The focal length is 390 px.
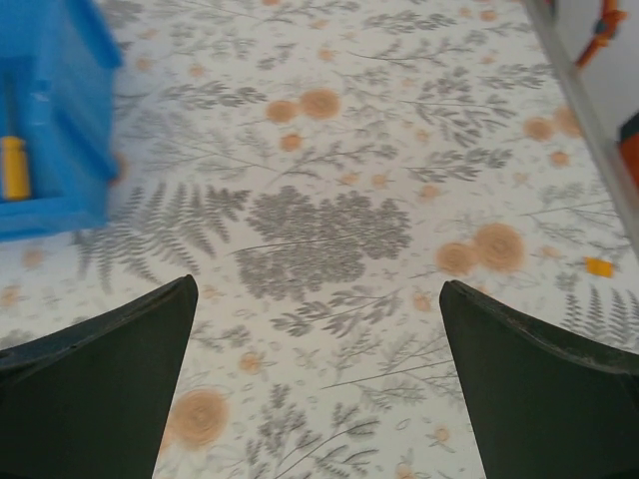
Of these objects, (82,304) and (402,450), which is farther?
(82,304)

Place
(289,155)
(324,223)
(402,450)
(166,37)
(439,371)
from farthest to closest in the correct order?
(166,37) → (289,155) → (324,223) → (439,371) → (402,450)

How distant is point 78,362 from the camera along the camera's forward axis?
0.079m

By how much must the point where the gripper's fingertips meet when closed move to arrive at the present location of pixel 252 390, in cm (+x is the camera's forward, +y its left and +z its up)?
(14.5, 5.1, -9.6)

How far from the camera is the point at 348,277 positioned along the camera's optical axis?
12.96 inches

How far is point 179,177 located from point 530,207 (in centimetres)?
32.5

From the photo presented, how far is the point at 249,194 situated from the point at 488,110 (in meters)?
0.257

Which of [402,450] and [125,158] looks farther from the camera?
[125,158]

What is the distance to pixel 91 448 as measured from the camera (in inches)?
3.29

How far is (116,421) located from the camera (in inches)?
3.68

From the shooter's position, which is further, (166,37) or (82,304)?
(166,37)

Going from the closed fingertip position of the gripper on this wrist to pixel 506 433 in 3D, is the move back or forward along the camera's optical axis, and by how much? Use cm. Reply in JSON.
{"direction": "back", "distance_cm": 5.3}

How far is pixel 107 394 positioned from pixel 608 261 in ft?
1.285

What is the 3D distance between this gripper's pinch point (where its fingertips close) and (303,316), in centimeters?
17.3

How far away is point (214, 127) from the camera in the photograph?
1.257 feet

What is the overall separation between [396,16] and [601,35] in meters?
0.236

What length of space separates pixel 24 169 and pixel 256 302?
0.241 m

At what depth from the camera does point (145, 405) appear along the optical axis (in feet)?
0.355

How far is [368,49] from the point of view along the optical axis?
0.426 meters

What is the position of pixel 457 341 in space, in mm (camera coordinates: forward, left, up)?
(131, -46, -35)

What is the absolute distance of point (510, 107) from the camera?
401 millimetres

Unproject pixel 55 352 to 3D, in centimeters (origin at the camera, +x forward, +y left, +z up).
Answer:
(7.8, 5.3, -2.3)

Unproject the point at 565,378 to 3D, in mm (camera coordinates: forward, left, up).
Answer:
(73, -46, -27)

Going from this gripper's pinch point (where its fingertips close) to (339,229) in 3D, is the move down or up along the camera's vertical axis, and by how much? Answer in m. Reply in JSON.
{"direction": "up", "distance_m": 0.027}

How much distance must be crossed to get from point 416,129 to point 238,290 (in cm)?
23.1

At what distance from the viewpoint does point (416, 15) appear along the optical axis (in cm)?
44.7

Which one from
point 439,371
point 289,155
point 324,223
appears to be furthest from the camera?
point 289,155
